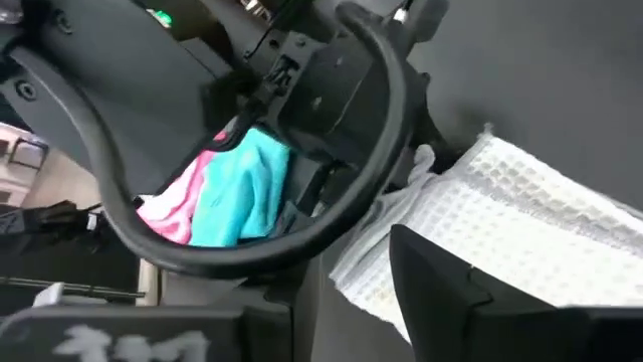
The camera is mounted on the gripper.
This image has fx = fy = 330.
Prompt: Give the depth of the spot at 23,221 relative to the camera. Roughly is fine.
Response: About 57 centimetres

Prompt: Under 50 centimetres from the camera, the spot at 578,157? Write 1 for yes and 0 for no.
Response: 1

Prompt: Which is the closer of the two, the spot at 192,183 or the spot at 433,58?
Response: The spot at 433,58

